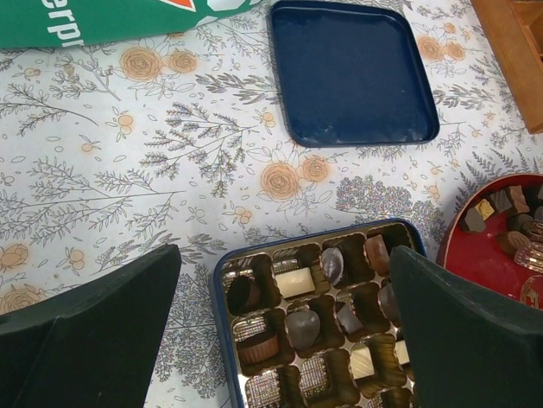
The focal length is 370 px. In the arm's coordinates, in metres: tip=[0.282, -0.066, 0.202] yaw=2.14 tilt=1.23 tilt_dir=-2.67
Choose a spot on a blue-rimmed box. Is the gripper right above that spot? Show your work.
Blue-rimmed box: at (254, 260)
Spot straight below the gripper: (233, 294)
Error right in the picture ≈ 0.013 m
Error up in the picture ≈ 0.026 m
Picture right, in the arm's axes = (cos(yaw), sin(yaw)) = (cos(2.14), sin(2.14)) = (-0.539, 0.842)
Picture up, in the arm's axes = (-sin(yaw), cos(yaw)) = (-0.842, -0.539)
Move = error right · picture right + error up · picture up = 0.013 · (-0.539, 0.842) + 0.026 · (-0.842, -0.539) = (-0.029, -0.003) m
New position = tip + move = (0.282, -0.066) + (-0.029, -0.003) = (0.253, -0.069) m
Distance to move = √((-0.029)² + (-0.003)²) = 0.029 m
Lined up (within 0.02 m)? 0.029 ≥ 0.02, so no
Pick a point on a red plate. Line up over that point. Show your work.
Red plate: at (472, 257)
Spot straight below the gripper: (233, 294)
Error right in the picture ≈ 0.258 m
Error up in the picture ≈ 0.049 m
Picture right, in the arm's axes = (cos(yaw), sin(yaw)) = (cos(2.14), sin(2.14)) = (-0.539, 0.842)
Picture up, in the arm's axes = (-sin(yaw), cos(yaw)) = (-0.842, -0.539)
Move = error right · picture right + error up · picture up = 0.258 · (-0.539, 0.842) + 0.049 · (-0.842, -0.539) = (-0.180, 0.191) m
New position = tip + move = (0.282, -0.066) + (-0.180, 0.191) = (0.102, 0.125) m
Distance to move = √((-0.180)² + 0.191²) = 0.262 m
Lined up already (within 0.02 m)? 0.262 ≥ 0.02, so no
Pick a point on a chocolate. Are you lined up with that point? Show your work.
Chocolate: at (510, 239)
Spot straight below the gripper: (233, 294)
Error right in the picture ≈ 0.304 m
Error up in the picture ≈ 0.068 m
Picture right, in the arm's axes = (cos(yaw), sin(yaw)) = (cos(2.14), sin(2.14)) = (-0.539, 0.842)
Picture up, in the arm's axes = (-sin(yaw), cos(yaw)) = (-0.842, -0.539)
Move = error right · picture right + error up · picture up = 0.304 · (-0.539, 0.842) + 0.068 · (-0.842, -0.539) = (-0.221, 0.219) m
New position = tip + move = (0.282, -0.066) + (-0.221, 0.219) = (0.061, 0.153) m
Distance to move = √((-0.221)² + 0.219²) = 0.311 m
Lined up (within 0.02 m)? 0.311 ≥ 0.02, so no
